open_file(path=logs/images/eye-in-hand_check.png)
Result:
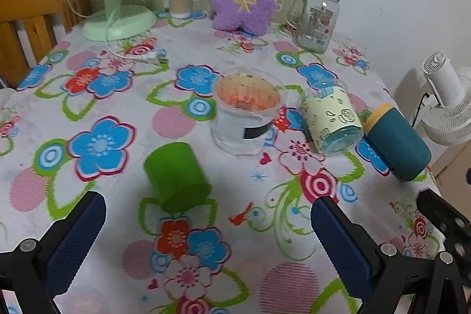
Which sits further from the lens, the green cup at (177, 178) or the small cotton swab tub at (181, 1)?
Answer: The small cotton swab tub
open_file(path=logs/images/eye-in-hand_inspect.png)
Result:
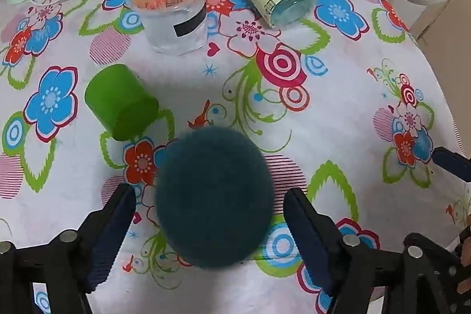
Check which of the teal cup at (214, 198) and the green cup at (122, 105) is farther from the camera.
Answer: The green cup
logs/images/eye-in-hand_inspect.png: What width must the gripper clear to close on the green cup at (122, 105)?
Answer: 0.046m
